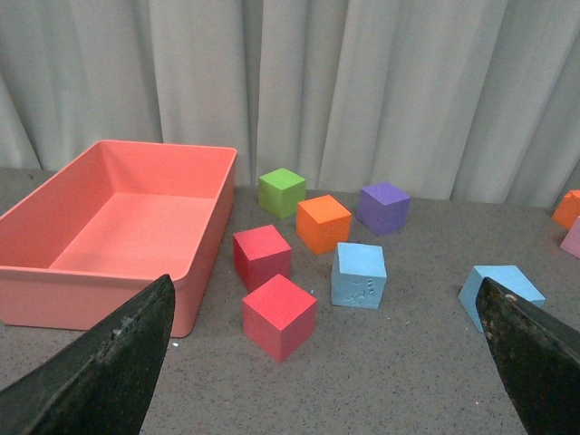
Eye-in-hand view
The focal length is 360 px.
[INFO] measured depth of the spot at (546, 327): 8 centimeters
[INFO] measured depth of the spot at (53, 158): 74 centimeters
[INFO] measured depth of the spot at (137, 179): 66 centimeters
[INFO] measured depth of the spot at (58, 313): 39 centimeters
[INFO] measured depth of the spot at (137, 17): 59 centimeters
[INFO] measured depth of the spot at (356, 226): 63 centimeters
